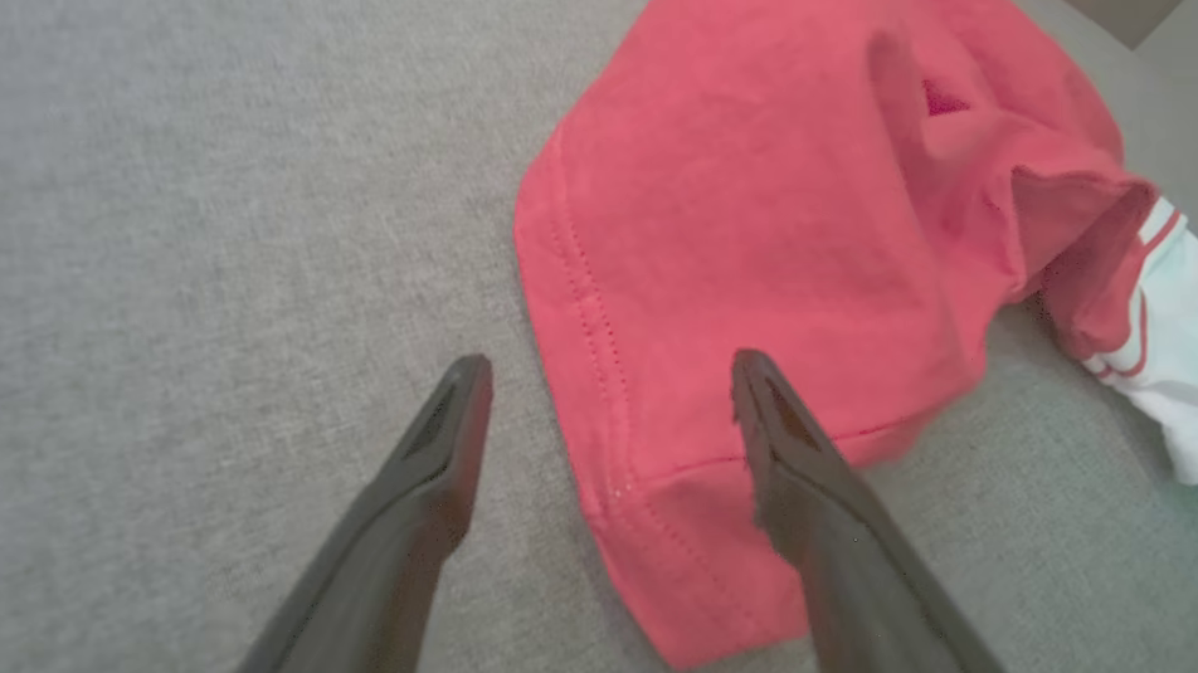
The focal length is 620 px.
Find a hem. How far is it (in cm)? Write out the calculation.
Location: (590, 342)
Endpoints: (520, 188), (708, 661)
Size in the image = sqrt((708 - 520)^2 + (661 - 188)^2) = 509 px
Actual size ≈ 11.3 cm
Depth = focal length * actual size / size in the image = 620 * 11.3 / 509 = 13.8 cm
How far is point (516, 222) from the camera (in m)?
0.15
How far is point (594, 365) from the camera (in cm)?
13.5
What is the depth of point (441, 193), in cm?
16.5
